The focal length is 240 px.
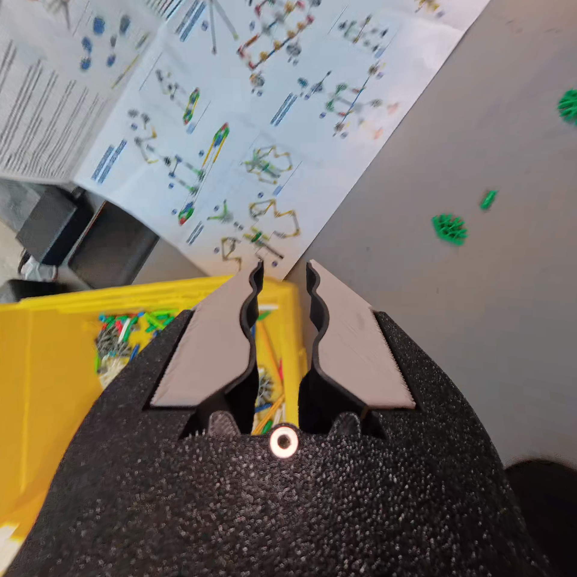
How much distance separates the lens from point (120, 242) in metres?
0.342

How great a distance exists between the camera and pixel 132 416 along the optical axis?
60 millimetres

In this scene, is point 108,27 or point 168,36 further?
point 168,36

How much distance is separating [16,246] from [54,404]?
172.2cm

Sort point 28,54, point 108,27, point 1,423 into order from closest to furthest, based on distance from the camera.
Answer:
point 28,54 → point 108,27 → point 1,423

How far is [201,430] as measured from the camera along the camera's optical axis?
63mm

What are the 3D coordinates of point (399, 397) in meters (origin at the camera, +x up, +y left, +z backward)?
(-0.029, -0.030, -0.065)

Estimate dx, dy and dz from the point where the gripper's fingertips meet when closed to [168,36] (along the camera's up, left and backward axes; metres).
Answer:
(0.232, 0.118, -0.084)

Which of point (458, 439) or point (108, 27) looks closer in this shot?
point (458, 439)

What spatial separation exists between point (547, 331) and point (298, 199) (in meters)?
0.270

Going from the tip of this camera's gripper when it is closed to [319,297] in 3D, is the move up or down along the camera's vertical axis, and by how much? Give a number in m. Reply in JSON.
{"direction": "down", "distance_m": 0.018}

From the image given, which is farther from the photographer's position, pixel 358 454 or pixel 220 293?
pixel 220 293

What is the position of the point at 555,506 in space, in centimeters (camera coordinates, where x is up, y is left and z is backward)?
(-17.3, -21.2, -19.2)

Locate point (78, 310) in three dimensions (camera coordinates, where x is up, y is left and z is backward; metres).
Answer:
(-0.026, 0.242, -0.279)

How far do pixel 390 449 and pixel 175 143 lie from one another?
1.235 feet

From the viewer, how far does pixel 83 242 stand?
358mm

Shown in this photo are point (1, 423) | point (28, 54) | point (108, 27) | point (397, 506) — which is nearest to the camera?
point (397, 506)

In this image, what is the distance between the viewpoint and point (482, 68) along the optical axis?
249mm

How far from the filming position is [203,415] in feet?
0.206

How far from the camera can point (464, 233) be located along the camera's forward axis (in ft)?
0.785

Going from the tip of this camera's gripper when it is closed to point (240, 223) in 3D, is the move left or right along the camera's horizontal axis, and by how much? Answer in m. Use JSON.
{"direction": "left", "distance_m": 0.059}

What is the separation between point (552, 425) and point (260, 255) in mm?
315

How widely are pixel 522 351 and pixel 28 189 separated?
2.177 metres

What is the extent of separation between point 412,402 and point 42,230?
0.486 m

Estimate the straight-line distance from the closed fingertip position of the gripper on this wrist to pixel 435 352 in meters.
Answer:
0.183

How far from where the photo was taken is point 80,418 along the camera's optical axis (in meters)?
0.296

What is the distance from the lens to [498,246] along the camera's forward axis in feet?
0.759
